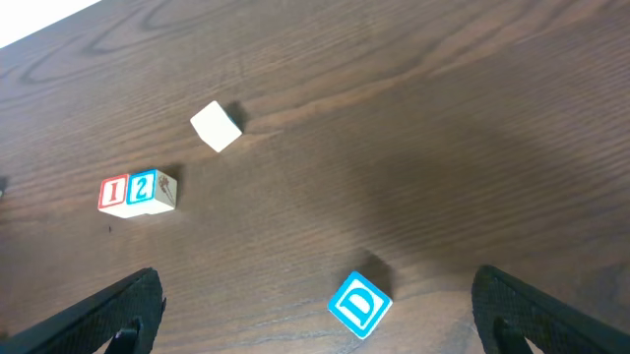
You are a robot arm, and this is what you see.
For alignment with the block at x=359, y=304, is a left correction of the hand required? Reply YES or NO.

NO

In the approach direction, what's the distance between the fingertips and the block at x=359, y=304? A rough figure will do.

about 8cm

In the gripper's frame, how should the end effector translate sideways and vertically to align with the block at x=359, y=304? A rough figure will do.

right: 3cm and down: 8cm

